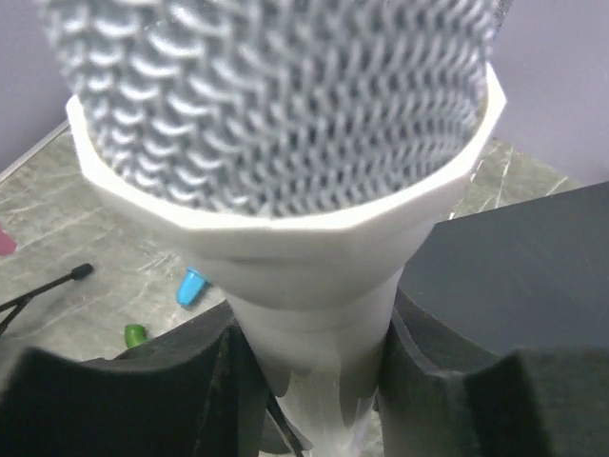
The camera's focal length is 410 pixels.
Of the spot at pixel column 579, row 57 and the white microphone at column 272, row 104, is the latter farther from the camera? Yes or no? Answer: No.
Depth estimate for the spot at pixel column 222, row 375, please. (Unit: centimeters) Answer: About 8.0 cm.
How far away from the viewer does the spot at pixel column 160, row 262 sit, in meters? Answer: About 0.510 m.
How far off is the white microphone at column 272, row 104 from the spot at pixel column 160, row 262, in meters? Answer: About 0.497 m.
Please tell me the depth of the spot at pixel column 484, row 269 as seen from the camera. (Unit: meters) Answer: About 0.463 m.
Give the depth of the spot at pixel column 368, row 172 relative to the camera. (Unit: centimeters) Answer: About 5.3 cm.
